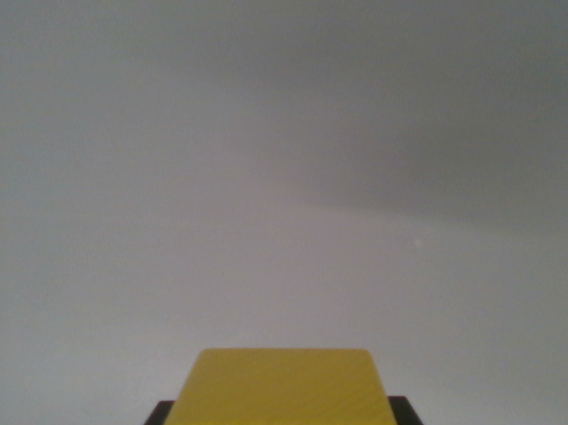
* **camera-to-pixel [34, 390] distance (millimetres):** 305
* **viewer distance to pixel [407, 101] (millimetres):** 278
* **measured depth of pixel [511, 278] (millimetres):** 281
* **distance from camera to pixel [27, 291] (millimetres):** 300
